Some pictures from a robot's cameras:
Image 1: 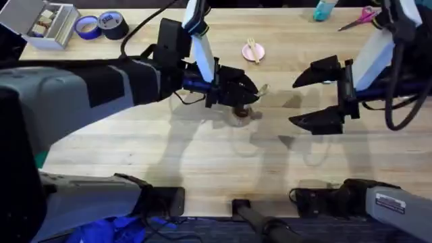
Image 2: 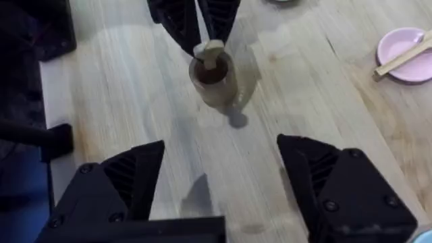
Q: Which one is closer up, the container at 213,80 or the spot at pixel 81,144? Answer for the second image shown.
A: The container at 213,80, by the look of it.
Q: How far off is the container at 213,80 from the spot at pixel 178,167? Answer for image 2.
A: Roughly 0.128 meters.
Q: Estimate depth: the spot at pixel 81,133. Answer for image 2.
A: 0.375 meters or so.
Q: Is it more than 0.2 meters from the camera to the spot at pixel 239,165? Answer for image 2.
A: Yep.
